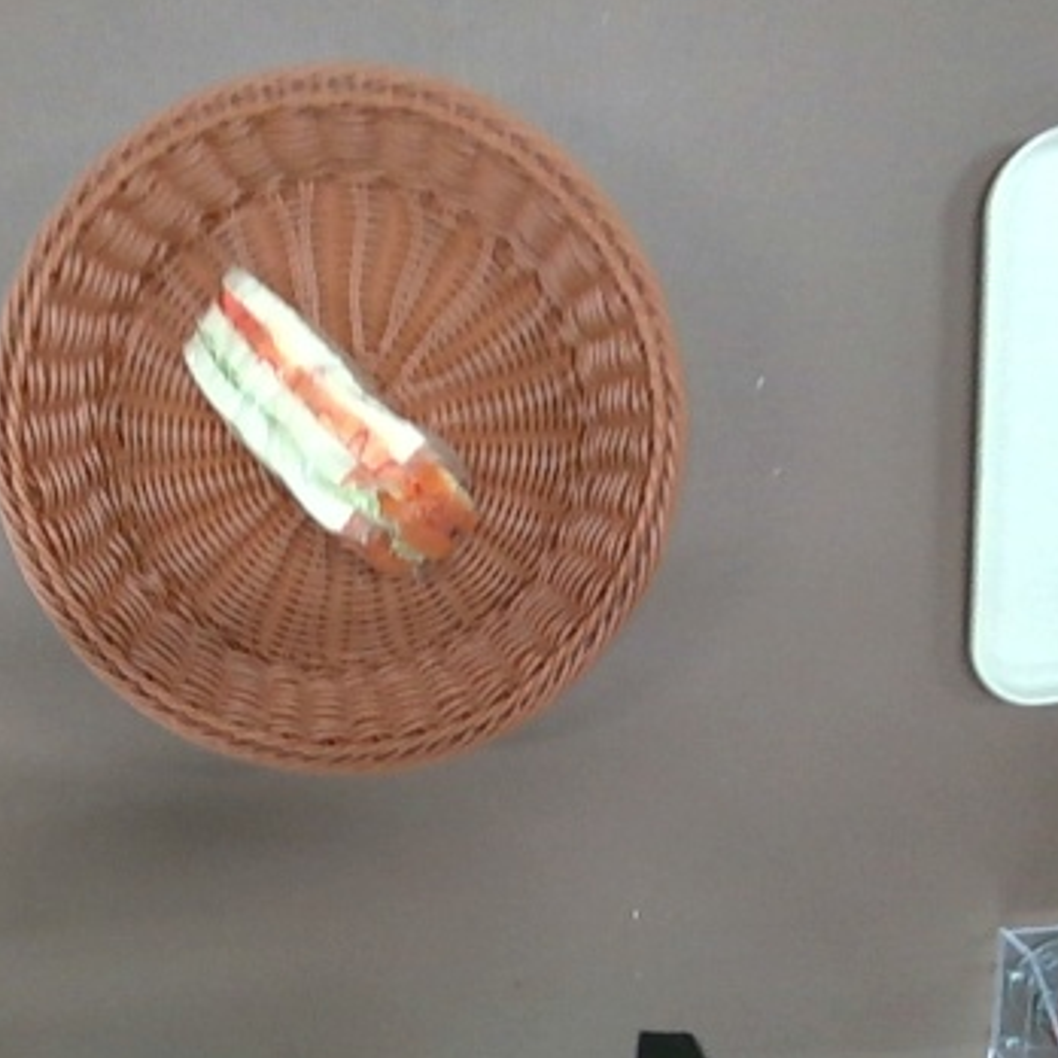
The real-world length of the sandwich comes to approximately 0.138 meters.
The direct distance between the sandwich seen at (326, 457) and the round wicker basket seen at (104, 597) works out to 0.149 meters.
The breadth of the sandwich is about 0.047 meters.
